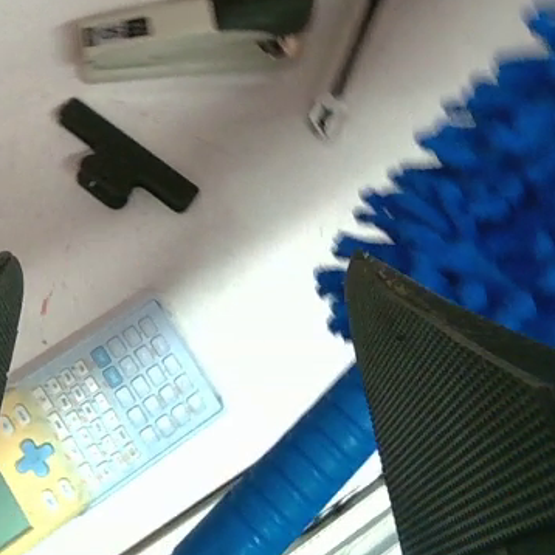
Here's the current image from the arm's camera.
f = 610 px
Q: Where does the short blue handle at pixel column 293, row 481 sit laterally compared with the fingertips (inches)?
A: Maybe 1.3in right.
